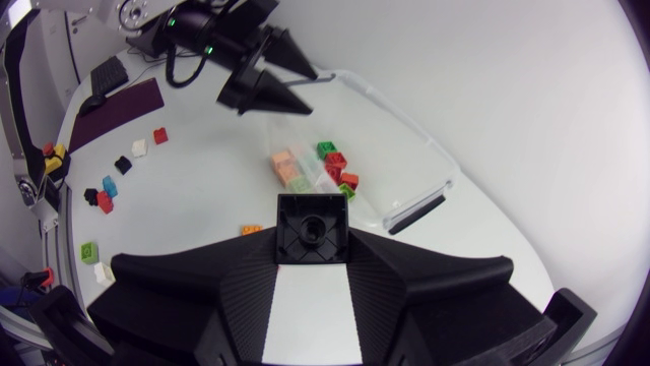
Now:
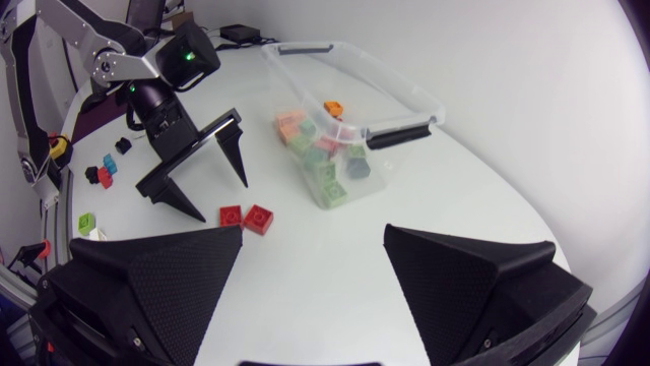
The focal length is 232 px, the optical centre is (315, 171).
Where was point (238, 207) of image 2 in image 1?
hidden
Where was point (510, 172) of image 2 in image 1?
[513, 210]
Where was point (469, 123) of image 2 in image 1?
[480, 159]
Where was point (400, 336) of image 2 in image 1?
out of view
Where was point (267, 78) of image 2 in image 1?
hidden
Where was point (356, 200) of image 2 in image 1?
hidden
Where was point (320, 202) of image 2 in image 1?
hidden
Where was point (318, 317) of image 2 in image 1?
[323, 360]
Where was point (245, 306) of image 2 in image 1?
hidden
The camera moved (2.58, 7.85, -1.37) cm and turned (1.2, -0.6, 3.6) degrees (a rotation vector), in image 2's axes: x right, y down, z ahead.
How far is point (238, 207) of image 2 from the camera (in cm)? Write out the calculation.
Match in image 1: hidden, so can't triangulate
Depth ~ 31.9 cm
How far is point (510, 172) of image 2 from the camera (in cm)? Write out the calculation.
Match in image 1: (513, 210)
Lens distortion: too large to triangulate
Depth ~ 46.2 cm
